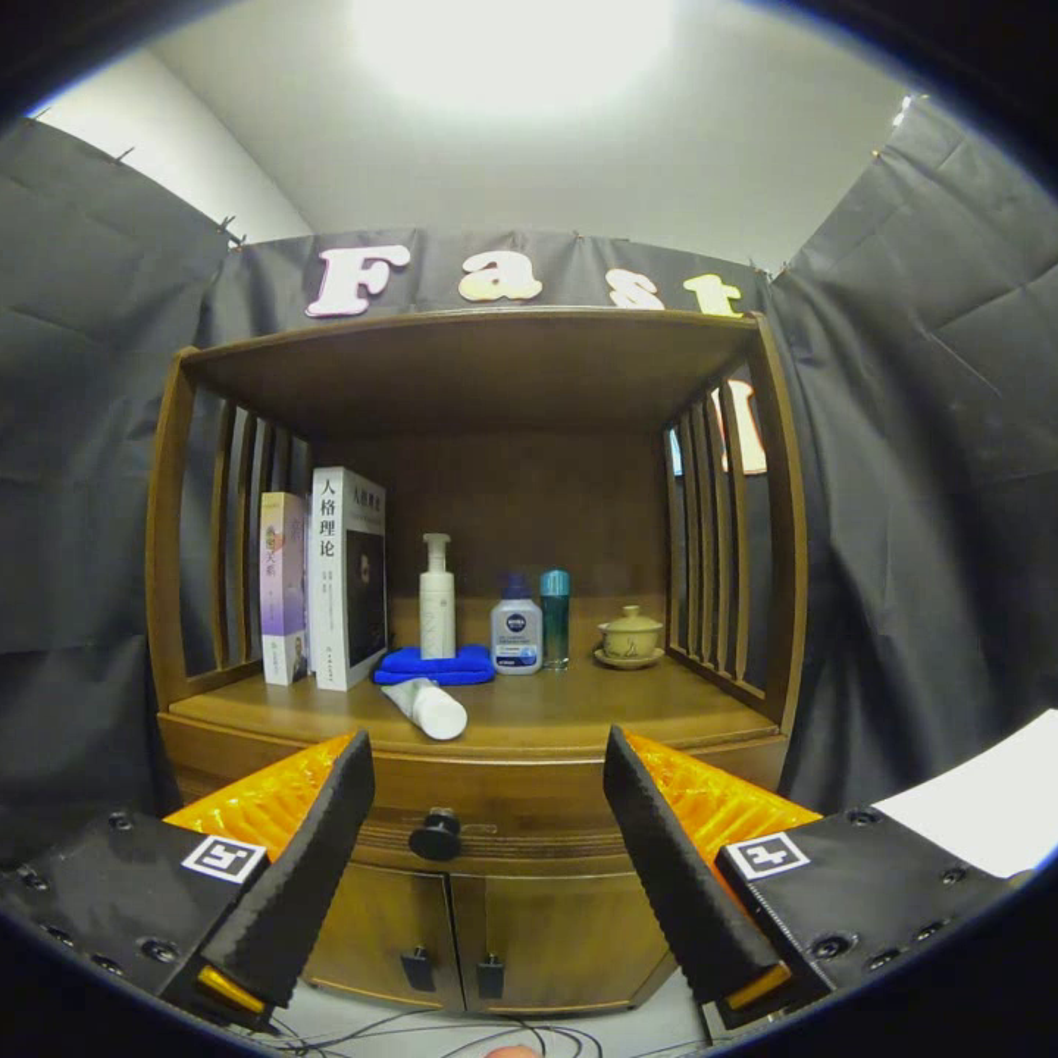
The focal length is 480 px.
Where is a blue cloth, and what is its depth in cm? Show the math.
Position in the image: (462, 670)
Opposite edges: (376, 669), (490, 663)
Span in pixels = √((490 − 376)² + (669 − 663)²) = 114 px
Actual span ≈ 13.0 cm
Depth = focal length × actual span ÷ span in pixels = 480 × 13.0 ÷ 114 = 54.7 cm
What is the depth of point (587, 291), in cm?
141.2
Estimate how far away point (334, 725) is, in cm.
36.9
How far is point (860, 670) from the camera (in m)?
0.830
